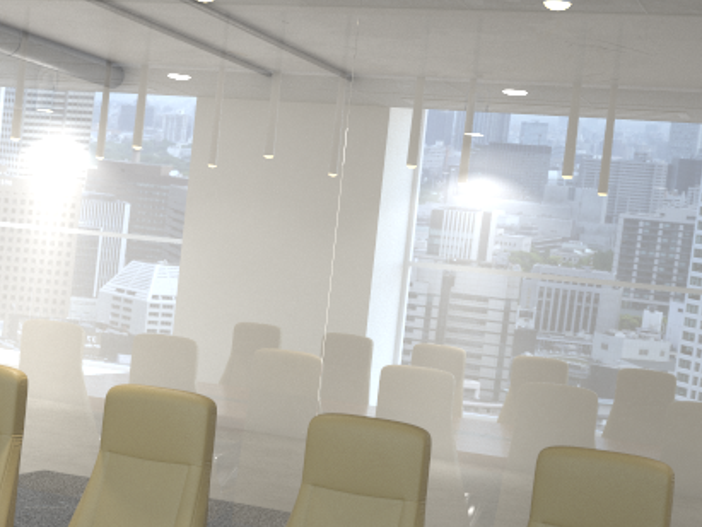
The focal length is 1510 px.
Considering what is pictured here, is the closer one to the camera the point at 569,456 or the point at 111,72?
the point at 569,456

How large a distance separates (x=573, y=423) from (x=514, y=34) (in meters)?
1.75

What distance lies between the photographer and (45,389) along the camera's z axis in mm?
7593

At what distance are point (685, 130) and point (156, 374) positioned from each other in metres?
2.72

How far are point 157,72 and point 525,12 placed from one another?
1814 millimetres

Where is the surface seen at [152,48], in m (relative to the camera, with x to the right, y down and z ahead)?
(-0.98, -1.07, 7.47)

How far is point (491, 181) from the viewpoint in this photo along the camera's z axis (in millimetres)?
6920

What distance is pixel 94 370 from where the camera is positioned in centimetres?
750

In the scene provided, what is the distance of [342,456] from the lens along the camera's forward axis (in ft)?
17.1

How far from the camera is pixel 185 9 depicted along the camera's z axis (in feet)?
24.4

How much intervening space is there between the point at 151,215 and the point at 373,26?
1.42 m

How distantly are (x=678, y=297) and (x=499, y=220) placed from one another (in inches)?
33.1

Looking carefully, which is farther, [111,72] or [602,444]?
[111,72]

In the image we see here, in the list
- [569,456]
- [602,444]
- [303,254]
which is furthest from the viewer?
[303,254]

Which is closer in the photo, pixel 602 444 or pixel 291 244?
pixel 602 444

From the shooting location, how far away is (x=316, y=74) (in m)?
7.20

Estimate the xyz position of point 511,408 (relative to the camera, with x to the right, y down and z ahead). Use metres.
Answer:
(0.71, 0.65, 6.85)

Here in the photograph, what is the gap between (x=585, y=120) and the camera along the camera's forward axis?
6803 millimetres

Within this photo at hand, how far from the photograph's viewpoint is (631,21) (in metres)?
6.76

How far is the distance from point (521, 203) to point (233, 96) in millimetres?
1501

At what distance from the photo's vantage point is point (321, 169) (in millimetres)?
7173

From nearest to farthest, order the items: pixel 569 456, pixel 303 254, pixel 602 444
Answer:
pixel 569 456
pixel 602 444
pixel 303 254

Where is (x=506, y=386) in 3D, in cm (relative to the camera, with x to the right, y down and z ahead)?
(68, 55, 686)
